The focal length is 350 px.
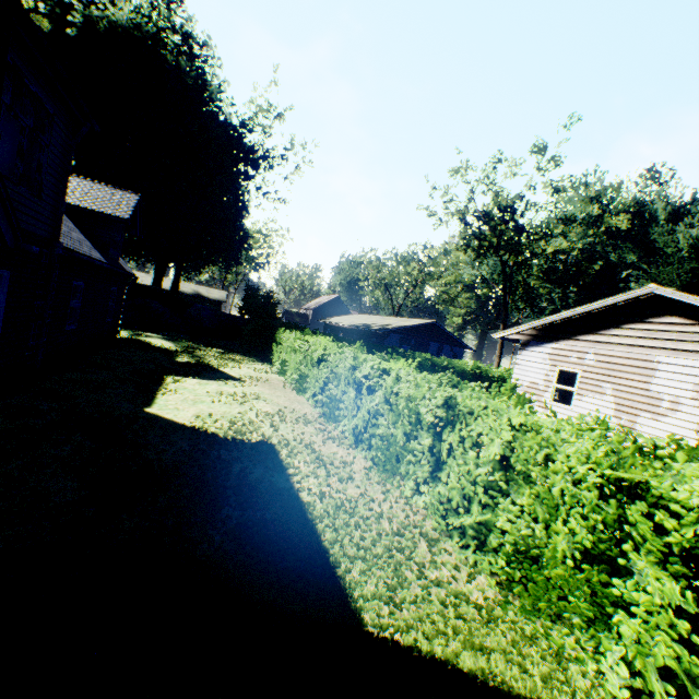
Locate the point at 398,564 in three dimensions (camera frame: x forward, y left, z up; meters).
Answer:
(4.58, -0.64, -2.81)

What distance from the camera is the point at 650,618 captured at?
10.3ft

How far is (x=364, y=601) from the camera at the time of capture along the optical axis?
3.91 meters

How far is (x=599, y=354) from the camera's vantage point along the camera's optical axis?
43.4 feet

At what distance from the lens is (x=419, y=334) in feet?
122

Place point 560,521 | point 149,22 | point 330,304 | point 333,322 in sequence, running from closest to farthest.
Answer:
1. point 560,521
2. point 149,22
3. point 333,322
4. point 330,304

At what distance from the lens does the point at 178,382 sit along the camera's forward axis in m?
11.9

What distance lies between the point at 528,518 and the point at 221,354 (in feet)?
60.8

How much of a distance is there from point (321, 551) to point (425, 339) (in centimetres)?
3435

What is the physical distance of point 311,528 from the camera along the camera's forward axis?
16.5 feet

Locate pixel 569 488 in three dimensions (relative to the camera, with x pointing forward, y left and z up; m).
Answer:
(4.05, -2.55, -1.61)

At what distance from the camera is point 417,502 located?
256 inches

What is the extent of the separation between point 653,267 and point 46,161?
68057 mm

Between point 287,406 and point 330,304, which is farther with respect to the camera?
point 330,304

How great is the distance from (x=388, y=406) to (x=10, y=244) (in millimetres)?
7529

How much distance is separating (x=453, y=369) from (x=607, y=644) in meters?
27.6

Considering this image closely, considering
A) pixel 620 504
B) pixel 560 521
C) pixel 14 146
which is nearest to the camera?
pixel 620 504

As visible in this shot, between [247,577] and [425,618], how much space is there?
1991 mm

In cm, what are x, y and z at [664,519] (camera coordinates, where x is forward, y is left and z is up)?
(323, -291, -157)

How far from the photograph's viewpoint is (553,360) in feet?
48.8

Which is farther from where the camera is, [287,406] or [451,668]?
[287,406]

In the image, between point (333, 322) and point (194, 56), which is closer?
point (194, 56)

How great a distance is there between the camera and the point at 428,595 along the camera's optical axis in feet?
13.5
